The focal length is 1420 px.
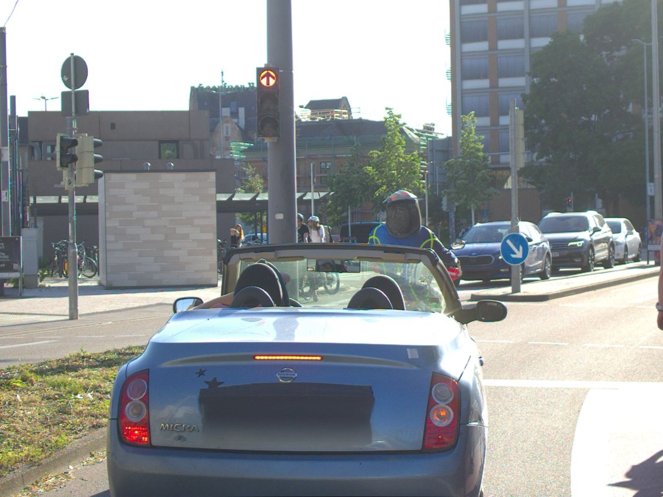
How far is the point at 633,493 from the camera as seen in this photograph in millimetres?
8104

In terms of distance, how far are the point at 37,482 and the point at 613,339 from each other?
37.7ft

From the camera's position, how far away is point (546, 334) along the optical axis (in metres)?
19.0

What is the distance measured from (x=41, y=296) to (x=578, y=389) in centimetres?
1851

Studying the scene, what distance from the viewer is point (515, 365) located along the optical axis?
15.1 m

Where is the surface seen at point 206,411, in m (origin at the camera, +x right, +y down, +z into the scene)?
(-0.51, 0.67, 5.86)

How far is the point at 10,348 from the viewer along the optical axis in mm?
18491

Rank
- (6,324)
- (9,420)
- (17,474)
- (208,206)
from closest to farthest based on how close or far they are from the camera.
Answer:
(17,474) < (9,420) < (6,324) < (208,206)

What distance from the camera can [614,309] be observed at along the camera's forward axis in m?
23.8

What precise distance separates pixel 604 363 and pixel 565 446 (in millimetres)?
5898

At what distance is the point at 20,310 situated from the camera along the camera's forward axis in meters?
26.5

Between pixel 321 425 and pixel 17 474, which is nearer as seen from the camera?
pixel 321 425

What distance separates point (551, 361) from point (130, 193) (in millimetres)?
20381

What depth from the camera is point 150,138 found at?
7216cm

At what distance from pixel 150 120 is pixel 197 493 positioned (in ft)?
221

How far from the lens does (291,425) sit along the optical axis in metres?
5.80

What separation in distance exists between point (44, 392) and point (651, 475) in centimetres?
509

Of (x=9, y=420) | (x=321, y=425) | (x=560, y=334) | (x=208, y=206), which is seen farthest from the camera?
(x=208, y=206)

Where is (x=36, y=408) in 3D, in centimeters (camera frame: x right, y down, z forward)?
(-219, 118, 1055)

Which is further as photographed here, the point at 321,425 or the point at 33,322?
the point at 33,322

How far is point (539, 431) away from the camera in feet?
34.7

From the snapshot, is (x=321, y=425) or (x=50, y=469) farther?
(x=50, y=469)

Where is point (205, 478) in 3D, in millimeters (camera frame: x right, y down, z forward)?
(-508, 926, 5744)
